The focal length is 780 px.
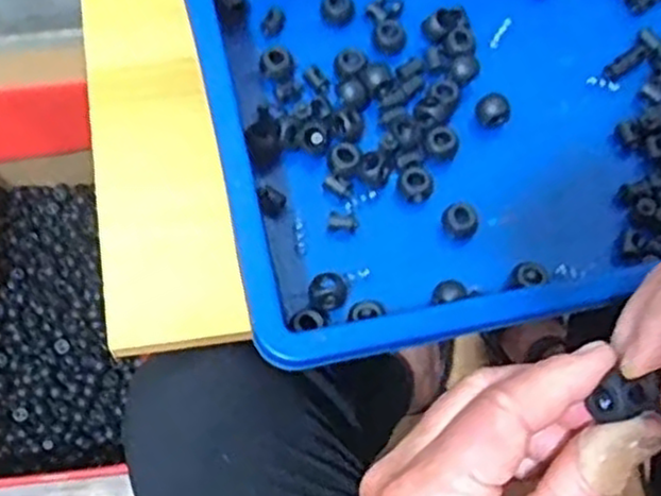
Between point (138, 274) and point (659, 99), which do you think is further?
point (659, 99)

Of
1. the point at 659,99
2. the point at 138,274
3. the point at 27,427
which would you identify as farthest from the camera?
the point at 27,427

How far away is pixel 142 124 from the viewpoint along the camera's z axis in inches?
16.24

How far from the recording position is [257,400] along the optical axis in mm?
373

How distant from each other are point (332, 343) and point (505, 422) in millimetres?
101

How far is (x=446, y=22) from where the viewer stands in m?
0.43

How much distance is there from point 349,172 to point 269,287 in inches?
4.02

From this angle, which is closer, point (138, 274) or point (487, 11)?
point (138, 274)

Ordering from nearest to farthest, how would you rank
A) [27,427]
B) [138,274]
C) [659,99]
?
[138,274] < [659,99] < [27,427]

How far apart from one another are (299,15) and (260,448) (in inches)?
9.38

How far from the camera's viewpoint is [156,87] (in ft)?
1.38

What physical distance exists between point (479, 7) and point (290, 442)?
0.26 m

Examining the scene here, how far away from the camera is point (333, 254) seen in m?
0.39

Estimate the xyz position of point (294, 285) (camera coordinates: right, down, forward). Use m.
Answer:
(-0.018, 0.019, 0.381)

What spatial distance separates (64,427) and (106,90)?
47.1 centimetres

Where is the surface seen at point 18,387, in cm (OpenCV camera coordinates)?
(-31.9, 14.3, 78.1)

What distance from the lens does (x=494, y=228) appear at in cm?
40.0

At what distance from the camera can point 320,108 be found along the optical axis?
414mm

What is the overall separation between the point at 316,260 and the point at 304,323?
0.04 metres

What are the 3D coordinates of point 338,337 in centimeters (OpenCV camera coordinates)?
(0.3, 3.7, 31.7)

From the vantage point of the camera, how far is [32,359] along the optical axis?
795 millimetres

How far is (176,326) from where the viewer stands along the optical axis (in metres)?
0.38
